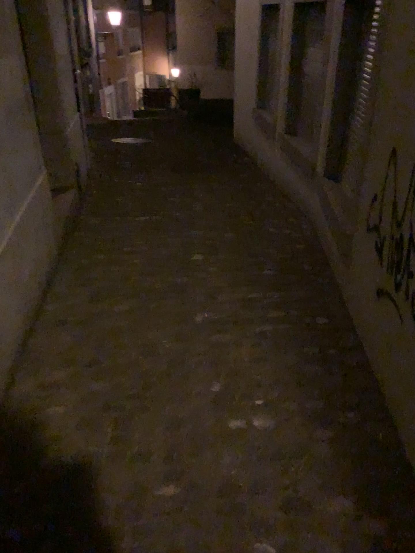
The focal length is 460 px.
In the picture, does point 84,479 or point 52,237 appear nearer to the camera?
point 84,479

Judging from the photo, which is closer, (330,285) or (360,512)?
(360,512)

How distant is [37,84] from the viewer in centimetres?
362

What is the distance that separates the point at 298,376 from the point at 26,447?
3.78 feet

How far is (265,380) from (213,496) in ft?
2.09

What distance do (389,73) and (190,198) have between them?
2896 millimetres

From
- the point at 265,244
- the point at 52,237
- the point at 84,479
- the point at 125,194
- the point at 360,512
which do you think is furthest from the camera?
the point at 125,194

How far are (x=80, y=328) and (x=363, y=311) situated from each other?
1439mm

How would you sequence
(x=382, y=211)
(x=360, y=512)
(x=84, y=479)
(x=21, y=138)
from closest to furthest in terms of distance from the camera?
1. (x=360, y=512)
2. (x=84, y=479)
3. (x=382, y=211)
4. (x=21, y=138)

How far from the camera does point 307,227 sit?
151 inches

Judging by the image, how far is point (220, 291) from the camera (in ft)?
9.30

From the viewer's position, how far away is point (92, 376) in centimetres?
209

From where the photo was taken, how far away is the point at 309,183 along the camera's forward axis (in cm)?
398

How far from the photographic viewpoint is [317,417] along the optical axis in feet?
5.97

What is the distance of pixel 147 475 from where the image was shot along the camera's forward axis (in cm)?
159

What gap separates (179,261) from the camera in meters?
3.27

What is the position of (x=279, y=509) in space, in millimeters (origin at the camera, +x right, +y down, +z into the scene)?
(228, 757, 1453)

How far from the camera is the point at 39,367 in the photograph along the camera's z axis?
214 centimetres

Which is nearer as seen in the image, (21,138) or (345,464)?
(345,464)

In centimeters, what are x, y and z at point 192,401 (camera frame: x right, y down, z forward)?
(-6, 55, 193)

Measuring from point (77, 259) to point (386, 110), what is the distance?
2227mm

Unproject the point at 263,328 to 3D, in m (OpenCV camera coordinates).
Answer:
(0.30, 0.31, 2.44)

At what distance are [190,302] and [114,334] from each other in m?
0.52
